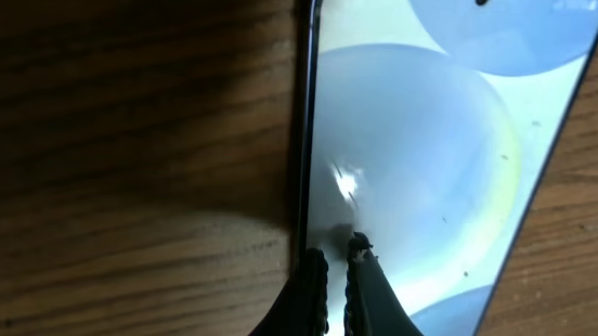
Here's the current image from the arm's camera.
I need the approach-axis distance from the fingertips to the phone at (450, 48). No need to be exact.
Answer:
0.01 metres
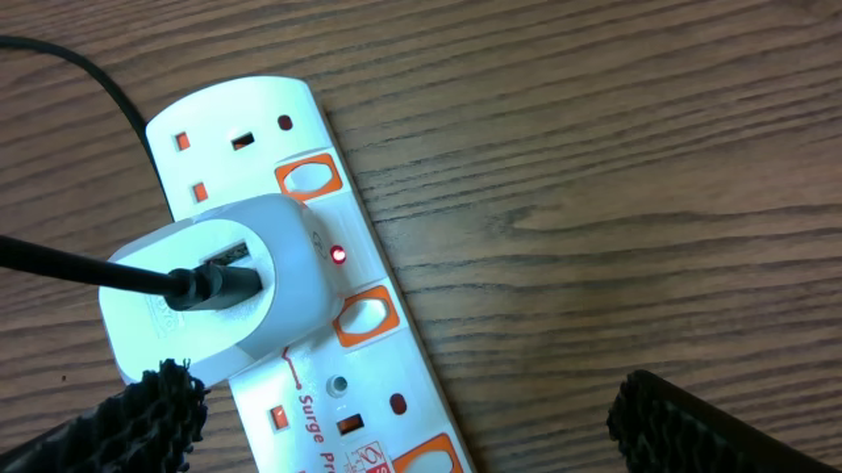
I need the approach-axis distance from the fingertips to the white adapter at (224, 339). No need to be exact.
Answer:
0.02 metres
